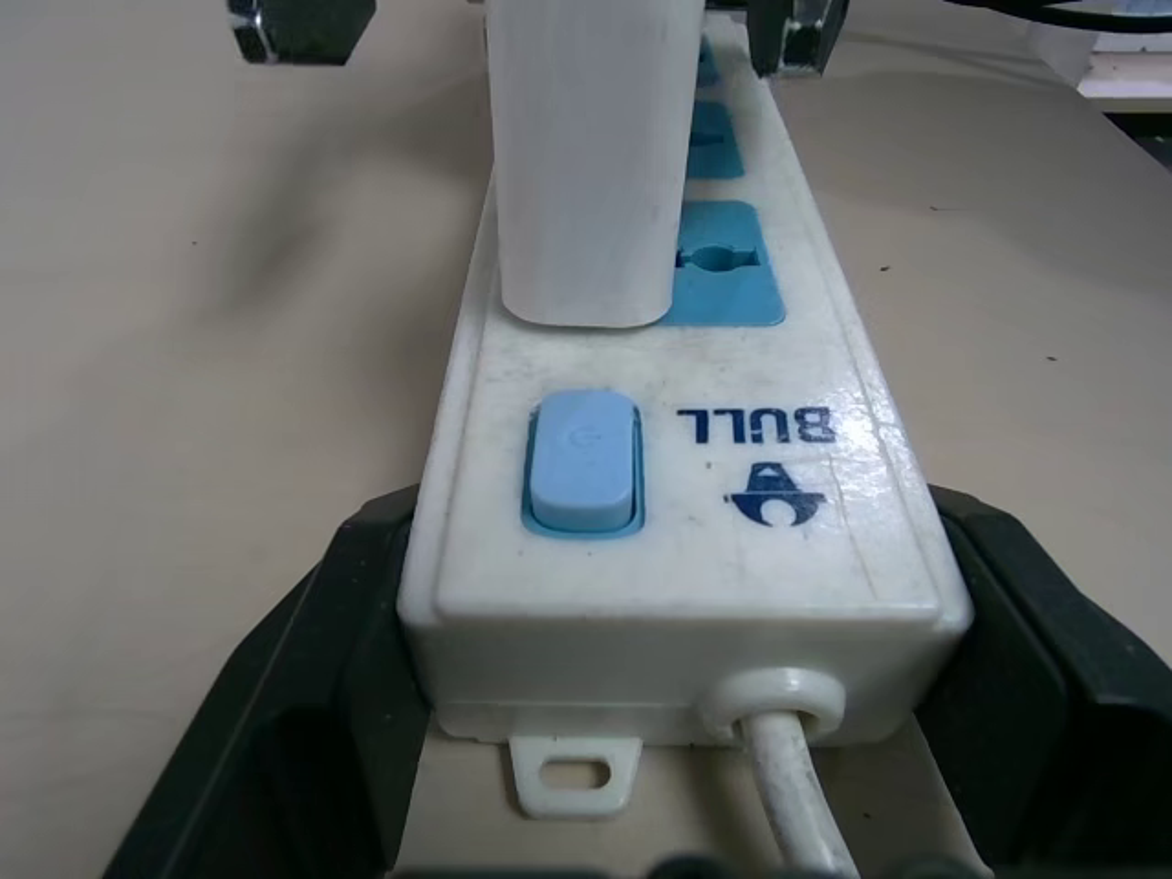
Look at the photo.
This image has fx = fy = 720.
[request] Should a gripper that must stay clear of the switch avoid moving right from the power strip, as seen by the camera?
[1] yes [2] no
[reply] [2] no
[request] In the camera image, which way should you move to go from the power strip toward the switch, right or left?
[1] right [2] left
[reply] [2] left
